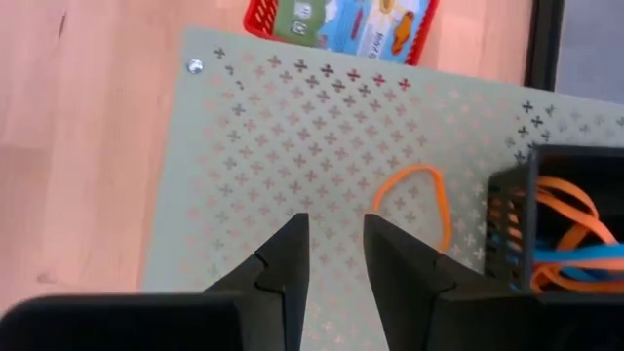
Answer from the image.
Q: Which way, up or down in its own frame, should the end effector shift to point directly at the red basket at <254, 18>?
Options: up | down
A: up
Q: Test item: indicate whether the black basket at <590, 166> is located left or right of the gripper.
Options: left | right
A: right
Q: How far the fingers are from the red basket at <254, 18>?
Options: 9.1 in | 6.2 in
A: 9.1 in
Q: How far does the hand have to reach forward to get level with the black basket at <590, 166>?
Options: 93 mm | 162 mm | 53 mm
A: 53 mm
